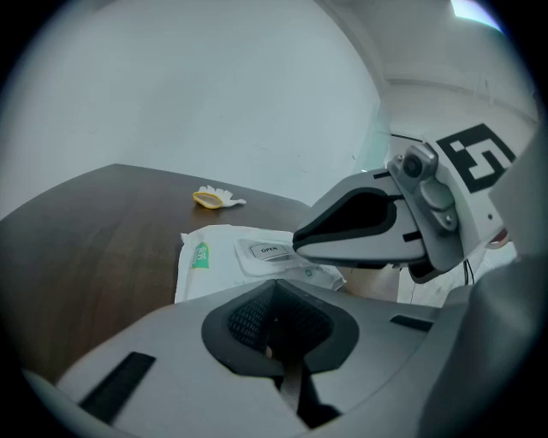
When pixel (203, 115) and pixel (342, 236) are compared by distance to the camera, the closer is pixel (342, 236).
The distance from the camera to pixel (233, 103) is 0.519 meters.
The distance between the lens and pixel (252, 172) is 0.758 meters.
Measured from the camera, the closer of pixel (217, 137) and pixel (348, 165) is pixel (217, 137).
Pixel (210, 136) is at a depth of 0.540 meters.
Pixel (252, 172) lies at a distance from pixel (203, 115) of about 0.410 meters.
